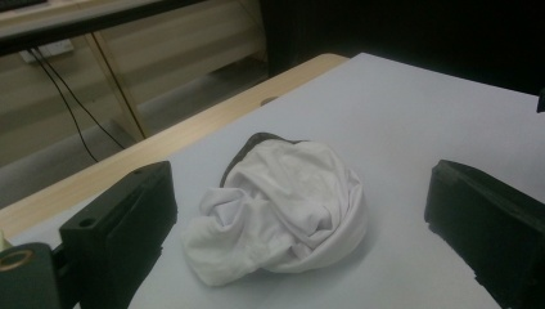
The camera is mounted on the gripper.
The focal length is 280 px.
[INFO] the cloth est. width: 0.161 metres
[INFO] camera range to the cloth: 0.246 metres
